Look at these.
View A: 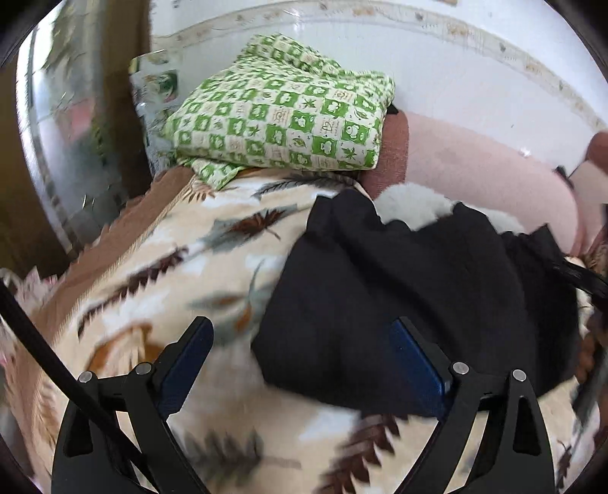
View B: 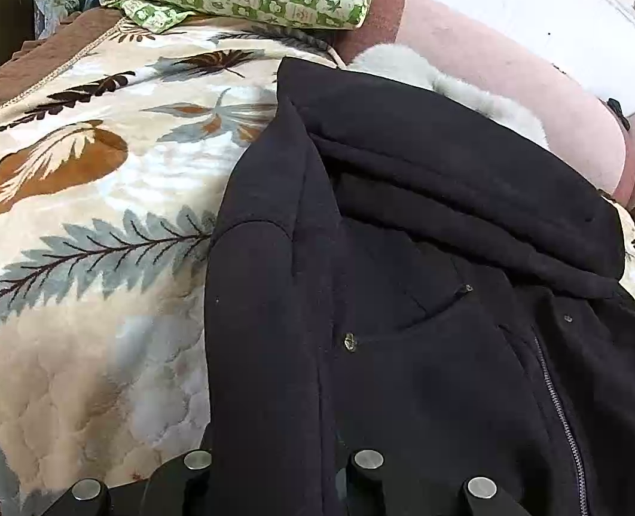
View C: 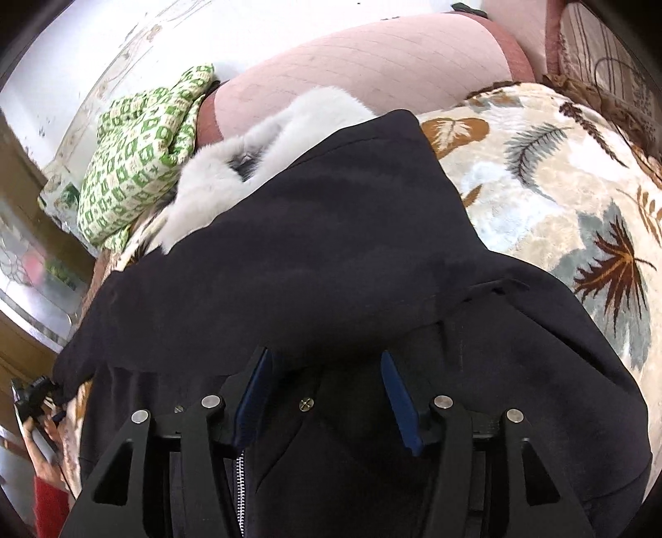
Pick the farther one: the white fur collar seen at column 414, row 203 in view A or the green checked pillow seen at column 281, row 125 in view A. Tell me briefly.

The green checked pillow is more distant.

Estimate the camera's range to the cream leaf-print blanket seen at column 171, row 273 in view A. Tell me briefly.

Its depth is about 315 millimetres.

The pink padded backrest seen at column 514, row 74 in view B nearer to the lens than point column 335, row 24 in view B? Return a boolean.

false

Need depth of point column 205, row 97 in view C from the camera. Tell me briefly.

It's 458 millimetres away.

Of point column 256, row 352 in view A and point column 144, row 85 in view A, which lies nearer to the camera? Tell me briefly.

Looks like point column 256, row 352 in view A.

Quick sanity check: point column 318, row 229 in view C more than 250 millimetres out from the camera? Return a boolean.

false

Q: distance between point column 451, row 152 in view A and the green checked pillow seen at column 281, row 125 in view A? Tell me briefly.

It's about 377 millimetres.

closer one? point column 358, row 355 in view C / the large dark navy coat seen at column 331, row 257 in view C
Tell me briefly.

Point column 358, row 355 in view C is closer to the camera.

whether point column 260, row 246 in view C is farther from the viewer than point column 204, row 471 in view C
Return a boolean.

true

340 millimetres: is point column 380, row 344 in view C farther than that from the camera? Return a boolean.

false

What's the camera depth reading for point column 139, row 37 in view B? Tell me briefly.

About 480 millimetres from the camera.

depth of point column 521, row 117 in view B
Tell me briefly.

It's about 491 millimetres away.

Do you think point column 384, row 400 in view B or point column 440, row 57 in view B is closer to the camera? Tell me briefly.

point column 384, row 400 in view B

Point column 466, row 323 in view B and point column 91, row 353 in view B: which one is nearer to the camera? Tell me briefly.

point column 91, row 353 in view B

